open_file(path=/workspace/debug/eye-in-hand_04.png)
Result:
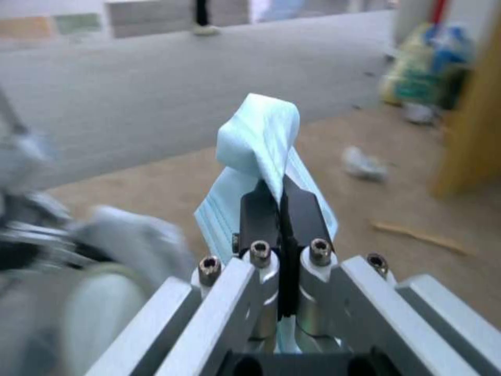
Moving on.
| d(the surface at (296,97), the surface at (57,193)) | 118.1 centimeters |
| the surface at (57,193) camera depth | 89.7 centimeters |
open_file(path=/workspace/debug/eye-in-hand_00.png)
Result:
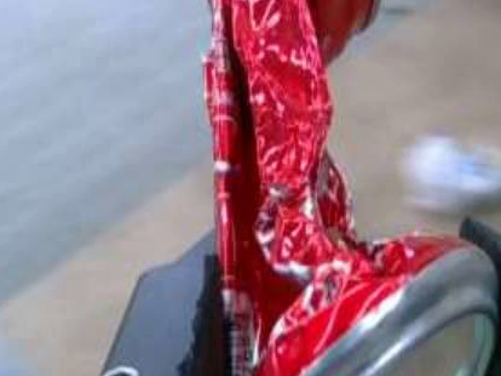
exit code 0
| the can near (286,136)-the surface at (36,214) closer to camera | the can near (286,136) |
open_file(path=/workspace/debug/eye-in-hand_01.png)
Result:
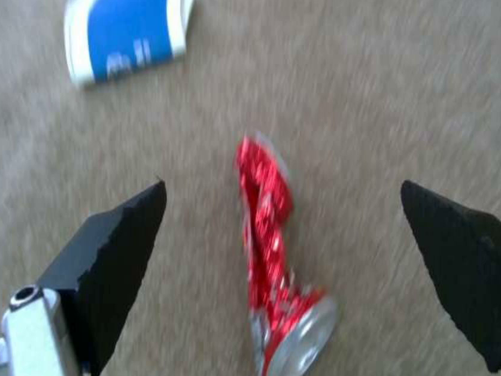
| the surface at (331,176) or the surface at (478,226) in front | the surface at (478,226) |
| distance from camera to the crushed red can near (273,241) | 15.9 centimeters |
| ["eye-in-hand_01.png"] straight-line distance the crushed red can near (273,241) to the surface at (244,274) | 4.2 centimeters |
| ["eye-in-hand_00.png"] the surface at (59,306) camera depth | 82.1 centimeters |
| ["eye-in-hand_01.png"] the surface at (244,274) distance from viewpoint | 19.2 centimeters |
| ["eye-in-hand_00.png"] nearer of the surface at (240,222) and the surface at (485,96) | the surface at (240,222) |
